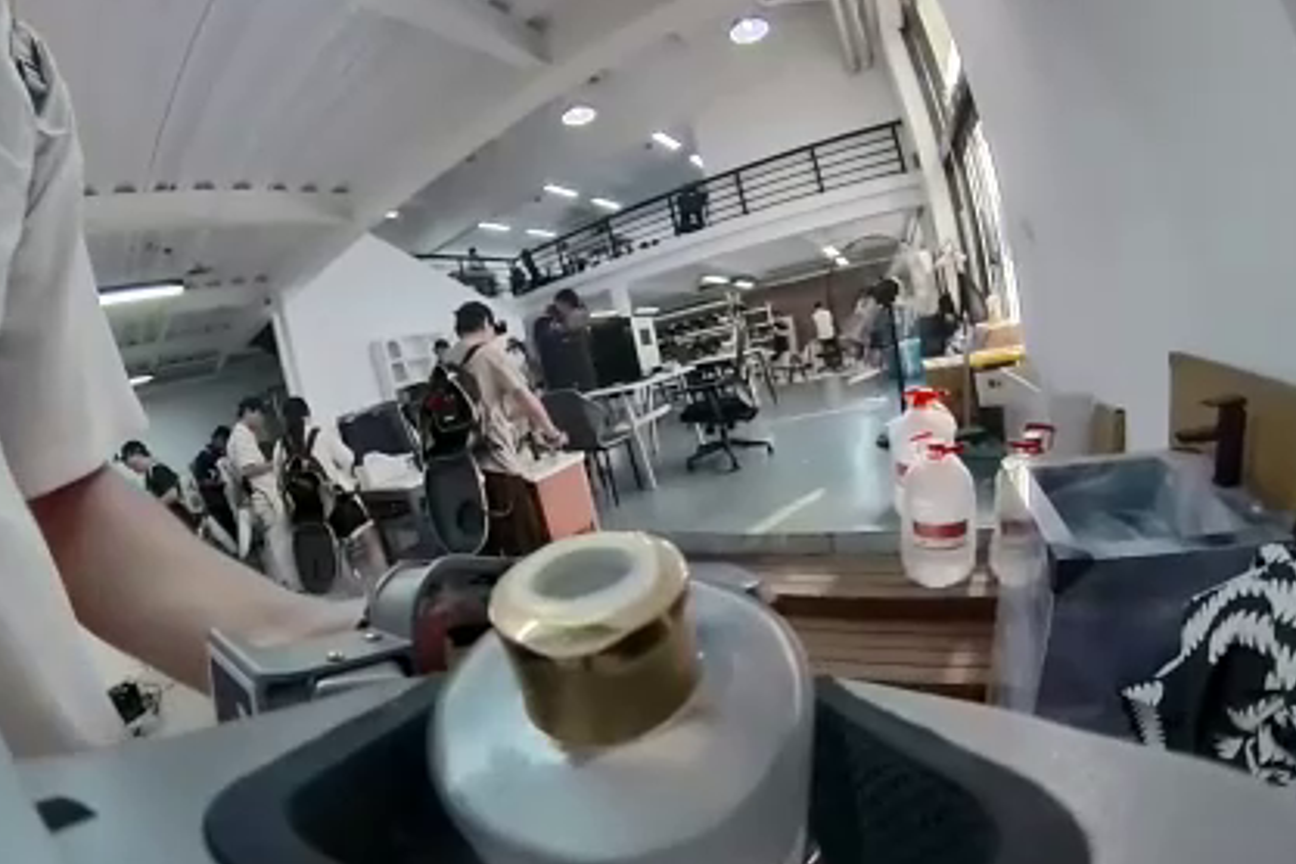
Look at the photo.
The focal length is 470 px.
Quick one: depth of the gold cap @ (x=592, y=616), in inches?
2.5 inches from the camera.
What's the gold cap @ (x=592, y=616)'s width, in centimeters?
2.7 centimeters, roughly.
